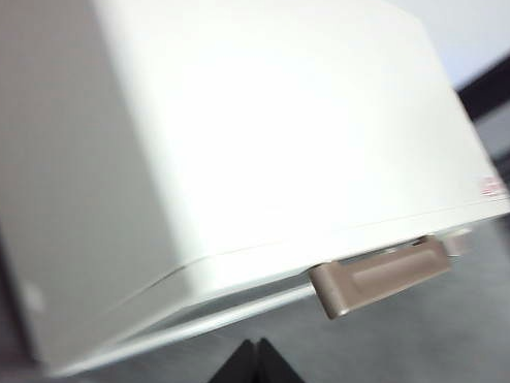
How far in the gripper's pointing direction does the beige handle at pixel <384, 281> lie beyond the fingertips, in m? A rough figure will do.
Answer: around 0.13 m
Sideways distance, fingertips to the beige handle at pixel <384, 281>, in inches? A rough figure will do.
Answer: right 3 in
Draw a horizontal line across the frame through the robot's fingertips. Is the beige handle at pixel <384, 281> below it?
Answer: no
